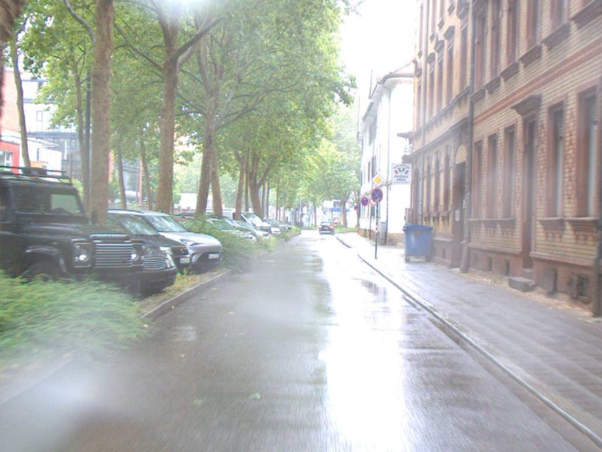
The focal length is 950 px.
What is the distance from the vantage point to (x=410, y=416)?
25.7ft

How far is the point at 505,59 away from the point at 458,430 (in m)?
17.0

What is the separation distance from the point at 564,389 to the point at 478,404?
1.00 m

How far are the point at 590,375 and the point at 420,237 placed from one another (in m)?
25.5

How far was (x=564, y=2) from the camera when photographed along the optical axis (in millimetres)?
18283

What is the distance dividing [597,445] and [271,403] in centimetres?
285

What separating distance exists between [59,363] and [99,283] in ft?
9.81

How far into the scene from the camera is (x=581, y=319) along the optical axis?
14.3 meters

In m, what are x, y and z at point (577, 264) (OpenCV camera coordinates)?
(4.86, 0.65, 16.50)

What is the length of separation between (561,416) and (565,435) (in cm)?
76

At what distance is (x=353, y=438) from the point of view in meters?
7.11

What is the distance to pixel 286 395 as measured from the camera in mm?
8617

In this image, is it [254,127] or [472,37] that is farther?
[254,127]

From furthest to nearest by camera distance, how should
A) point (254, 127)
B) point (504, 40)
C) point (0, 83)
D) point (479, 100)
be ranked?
point (254, 127) → point (479, 100) → point (504, 40) → point (0, 83)

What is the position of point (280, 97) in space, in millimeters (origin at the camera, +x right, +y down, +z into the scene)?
(-1035, -6348, 49233)

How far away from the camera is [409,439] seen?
691 cm

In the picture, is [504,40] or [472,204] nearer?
[504,40]

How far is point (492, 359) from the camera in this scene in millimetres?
10819

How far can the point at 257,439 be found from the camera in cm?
702

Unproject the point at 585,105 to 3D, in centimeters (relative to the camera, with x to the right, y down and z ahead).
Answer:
(494, -199, 1626)

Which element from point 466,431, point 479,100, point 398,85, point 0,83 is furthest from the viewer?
point 398,85

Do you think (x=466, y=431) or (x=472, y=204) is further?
(x=472, y=204)

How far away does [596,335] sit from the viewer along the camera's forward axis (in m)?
12.2
